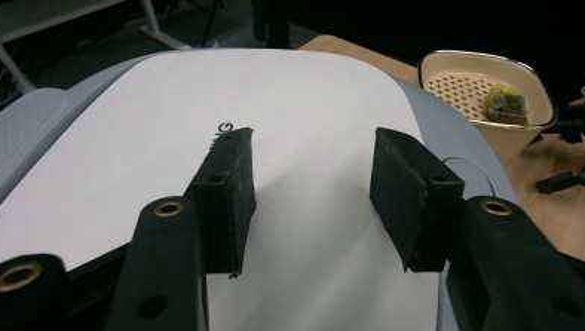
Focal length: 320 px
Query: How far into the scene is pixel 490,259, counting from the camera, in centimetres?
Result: Maybe 6.1 cm.
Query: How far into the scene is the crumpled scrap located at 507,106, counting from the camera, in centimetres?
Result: Maybe 35.4 cm.
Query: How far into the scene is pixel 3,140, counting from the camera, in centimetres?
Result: Maybe 14.2 cm.
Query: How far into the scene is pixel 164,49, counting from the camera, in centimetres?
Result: Maybe 192.4 cm.
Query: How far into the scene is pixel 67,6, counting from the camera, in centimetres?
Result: Maybe 163.8 cm.
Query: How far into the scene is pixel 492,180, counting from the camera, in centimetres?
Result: Maybe 12.5 cm.
